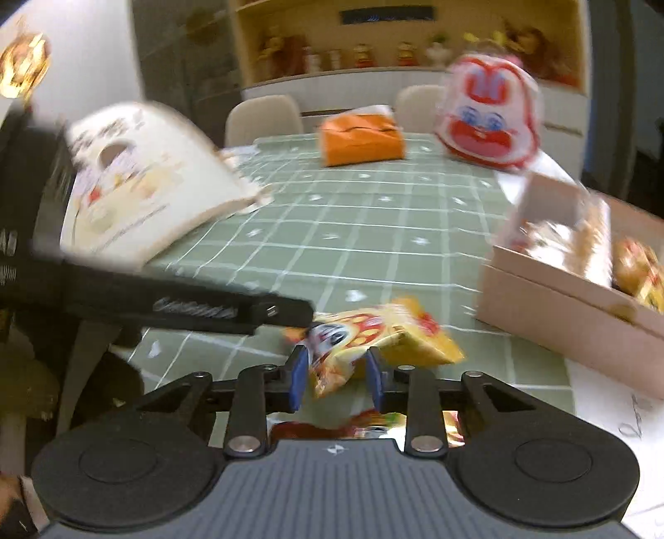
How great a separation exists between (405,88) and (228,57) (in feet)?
3.260

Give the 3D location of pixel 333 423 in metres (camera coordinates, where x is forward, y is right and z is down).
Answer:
(0.173, -0.002, 0.086)

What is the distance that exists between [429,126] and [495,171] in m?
0.744

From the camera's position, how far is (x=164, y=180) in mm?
351

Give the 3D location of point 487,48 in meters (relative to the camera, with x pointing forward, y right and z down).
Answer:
(1.007, 0.705, -1.089)

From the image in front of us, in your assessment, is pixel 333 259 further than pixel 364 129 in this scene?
No

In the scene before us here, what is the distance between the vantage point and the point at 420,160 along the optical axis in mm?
531

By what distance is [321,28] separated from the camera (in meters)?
1.239

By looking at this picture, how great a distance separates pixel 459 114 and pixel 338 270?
0.409m

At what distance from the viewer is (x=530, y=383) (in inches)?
6.71

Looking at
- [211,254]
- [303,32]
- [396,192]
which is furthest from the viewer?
[303,32]

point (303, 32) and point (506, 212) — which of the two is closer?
point (506, 212)

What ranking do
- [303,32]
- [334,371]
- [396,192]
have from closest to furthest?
[334,371]
[396,192]
[303,32]

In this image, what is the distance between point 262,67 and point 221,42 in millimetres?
298

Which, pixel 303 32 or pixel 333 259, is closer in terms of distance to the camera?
pixel 333 259

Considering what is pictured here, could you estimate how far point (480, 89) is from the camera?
1.385ft

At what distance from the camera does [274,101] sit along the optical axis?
1.237m

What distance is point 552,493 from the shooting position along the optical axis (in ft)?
0.114

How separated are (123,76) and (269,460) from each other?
2.266 metres

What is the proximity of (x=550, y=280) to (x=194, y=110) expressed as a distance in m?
1.983

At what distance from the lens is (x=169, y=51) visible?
1.276 meters

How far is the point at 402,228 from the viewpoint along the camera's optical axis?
0.341 metres

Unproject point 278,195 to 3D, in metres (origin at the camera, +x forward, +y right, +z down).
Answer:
(0.455, -0.089, -0.131)
